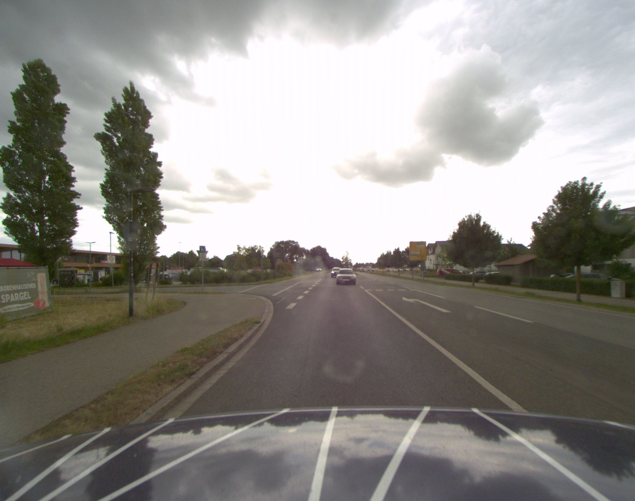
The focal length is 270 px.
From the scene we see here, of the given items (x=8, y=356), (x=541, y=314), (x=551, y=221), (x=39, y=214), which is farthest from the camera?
(x=39, y=214)

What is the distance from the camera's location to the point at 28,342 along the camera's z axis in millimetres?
6163

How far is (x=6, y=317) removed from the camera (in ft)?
30.2

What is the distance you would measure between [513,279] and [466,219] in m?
11.5

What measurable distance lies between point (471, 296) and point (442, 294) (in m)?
1.48

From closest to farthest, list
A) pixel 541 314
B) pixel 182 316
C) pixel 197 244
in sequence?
pixel 541 314 → pixel 182 316 → pixel 197 244

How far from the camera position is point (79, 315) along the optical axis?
1135 centimetres

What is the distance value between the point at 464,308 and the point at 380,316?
3.62m

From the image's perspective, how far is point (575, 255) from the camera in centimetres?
1329

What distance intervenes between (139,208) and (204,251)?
6059 mm

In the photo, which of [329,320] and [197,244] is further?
[197,244]

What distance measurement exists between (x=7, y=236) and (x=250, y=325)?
23913 millimetres

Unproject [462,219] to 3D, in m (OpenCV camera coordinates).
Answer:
(14.54, -3.08, 26.48)

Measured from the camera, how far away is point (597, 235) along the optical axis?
1258cm

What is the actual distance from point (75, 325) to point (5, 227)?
1900cm

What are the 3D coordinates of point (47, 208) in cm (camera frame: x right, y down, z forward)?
(-1960, -291, 2160)

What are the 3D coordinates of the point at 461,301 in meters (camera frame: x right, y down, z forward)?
(6.63, 2.33, 11.89)

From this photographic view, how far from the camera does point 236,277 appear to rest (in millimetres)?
33771

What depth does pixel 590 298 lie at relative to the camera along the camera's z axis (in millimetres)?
16255

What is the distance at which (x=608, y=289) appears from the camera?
17677 mm

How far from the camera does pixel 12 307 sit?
9.94 metres

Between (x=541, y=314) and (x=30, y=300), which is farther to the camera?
(x=30, y=300)

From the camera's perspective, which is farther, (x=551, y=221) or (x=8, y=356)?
(x=551, y=221)
